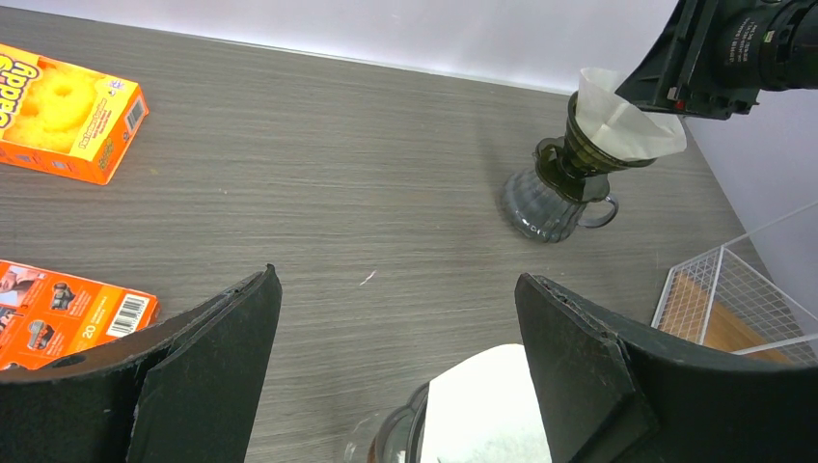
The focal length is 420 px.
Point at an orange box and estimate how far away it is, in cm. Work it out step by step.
Location: (72, 108)
Edges: (47, 172), (77, 66)
Span in the image = sqrt((77 - 47)^2 + (172 - 66)^2) = 110 px
True span ≈ 10.9 cm
Depth = focal length * true span / span in the image = 420 * 10.9 / 110 = 41.6 cm
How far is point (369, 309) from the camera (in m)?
0.432
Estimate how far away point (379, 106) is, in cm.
56.9
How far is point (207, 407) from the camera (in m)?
0.094
